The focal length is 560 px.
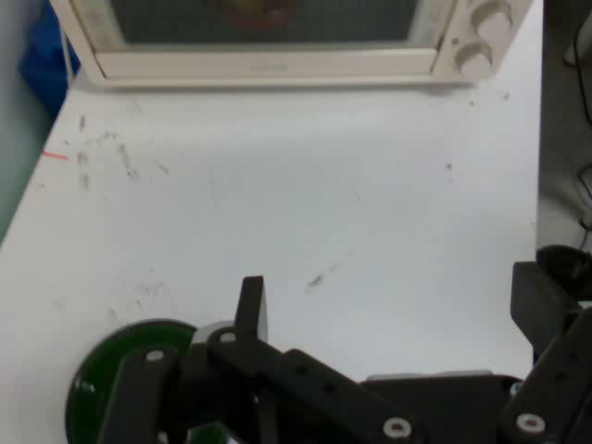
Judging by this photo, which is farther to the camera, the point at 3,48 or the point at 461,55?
the point at 3,48

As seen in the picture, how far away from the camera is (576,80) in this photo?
75.42 inches

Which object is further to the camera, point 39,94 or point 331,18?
point 39,94

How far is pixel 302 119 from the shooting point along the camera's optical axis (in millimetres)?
718

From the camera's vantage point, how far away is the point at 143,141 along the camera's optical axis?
699 mm

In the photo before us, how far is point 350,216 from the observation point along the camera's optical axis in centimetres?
66.0

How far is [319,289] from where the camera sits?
24.39 inches

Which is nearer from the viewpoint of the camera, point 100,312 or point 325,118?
point 100,312

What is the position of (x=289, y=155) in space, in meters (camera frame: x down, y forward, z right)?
(-0.082, 0.695, -0.009)

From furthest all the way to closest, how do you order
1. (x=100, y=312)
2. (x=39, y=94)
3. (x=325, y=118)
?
(x=39, y=94)
(x=325, y=118)
(x=100, y=312)

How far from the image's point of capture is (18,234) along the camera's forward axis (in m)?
0.645

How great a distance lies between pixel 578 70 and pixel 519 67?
1.370 meters

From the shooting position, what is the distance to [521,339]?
595mm

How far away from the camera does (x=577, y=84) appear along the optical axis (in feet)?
6.262

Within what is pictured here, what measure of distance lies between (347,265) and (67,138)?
1.247 feet

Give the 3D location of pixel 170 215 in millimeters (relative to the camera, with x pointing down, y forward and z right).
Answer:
(-6, 657, -148)

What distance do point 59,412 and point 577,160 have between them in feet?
5.572

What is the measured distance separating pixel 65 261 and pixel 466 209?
1.527 feet

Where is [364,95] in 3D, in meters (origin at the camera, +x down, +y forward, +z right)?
(-0.165, 0.735, 0.090)

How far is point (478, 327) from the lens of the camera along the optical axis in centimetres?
60.2

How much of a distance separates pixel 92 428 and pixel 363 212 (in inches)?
14.42

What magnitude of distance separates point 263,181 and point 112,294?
0.706ft

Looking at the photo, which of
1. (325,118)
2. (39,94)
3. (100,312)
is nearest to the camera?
(100,312)
